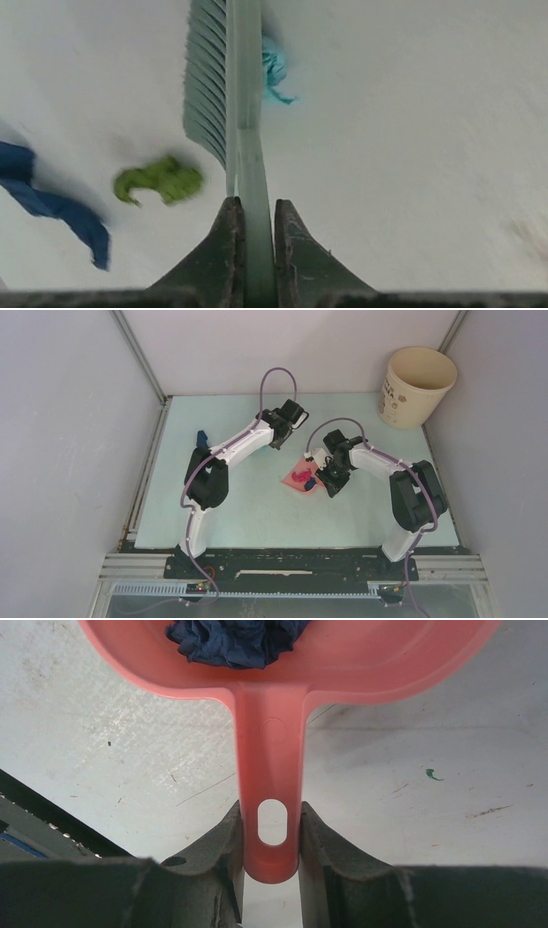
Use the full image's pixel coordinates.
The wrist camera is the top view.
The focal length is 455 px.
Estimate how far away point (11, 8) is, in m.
0.313
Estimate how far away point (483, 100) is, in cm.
20.1
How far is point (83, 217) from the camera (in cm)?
35.2
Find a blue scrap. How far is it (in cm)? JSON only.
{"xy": [39, 199], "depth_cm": 35.8}
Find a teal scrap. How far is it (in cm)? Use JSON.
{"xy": [277, 73], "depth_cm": 23.8}
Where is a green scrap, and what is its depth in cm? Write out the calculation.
Location: (158, 180)
Opposite edges: (118, 198), (198, 169)
Apparent size = √((198 - 118)² + (198 - 169)²) = 85 px
True size ≈ 5.6 cm
Distance = focal length · true size / apparent size = 455 · 5.6 / 85 = 30.0 cm
